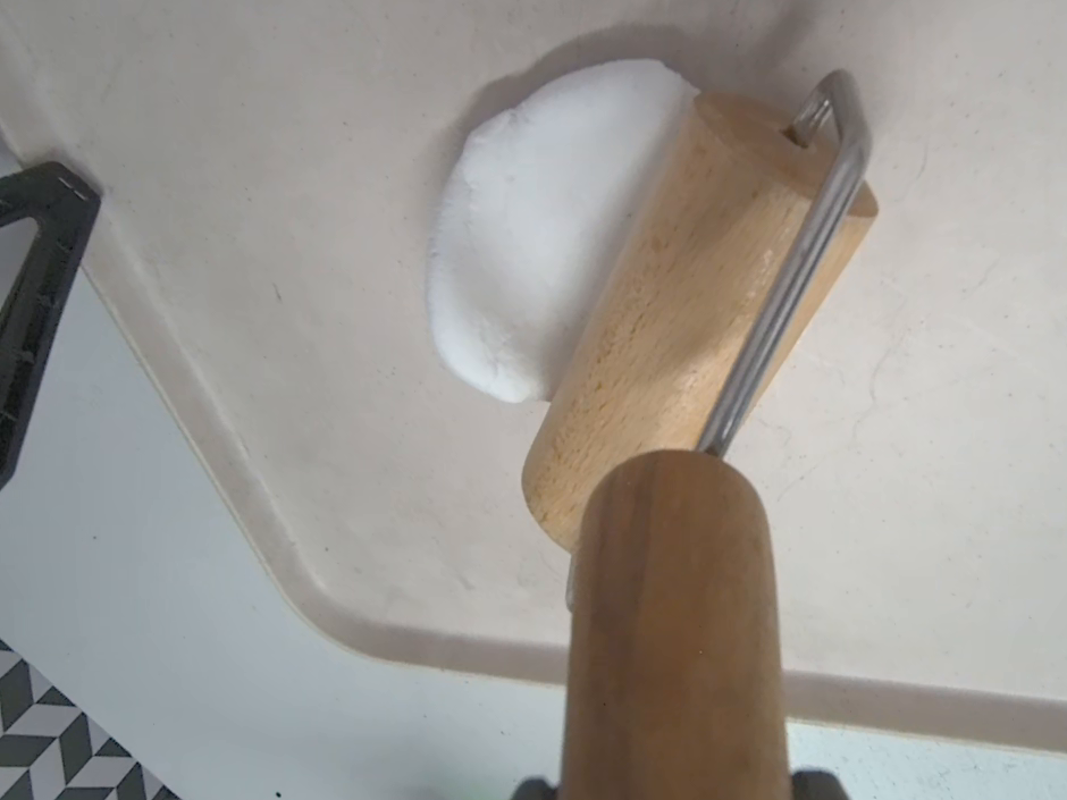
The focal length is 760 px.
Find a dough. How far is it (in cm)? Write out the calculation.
Location: (553, 173)
Endpoints: (457, 375), (606, 64)
Apparent span = √((606 - 457)² + (375 - 64)²) = 345 px
Real span ≈ 8.1 cm
Depth = focal length × real span / apparent span = 760 × 8.1 / 345 = 17.8 cm
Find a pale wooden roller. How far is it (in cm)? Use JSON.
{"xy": [720, 219], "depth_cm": 13.3}
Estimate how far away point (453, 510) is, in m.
0.254
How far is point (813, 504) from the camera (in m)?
0.211
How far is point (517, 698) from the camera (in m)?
0.310
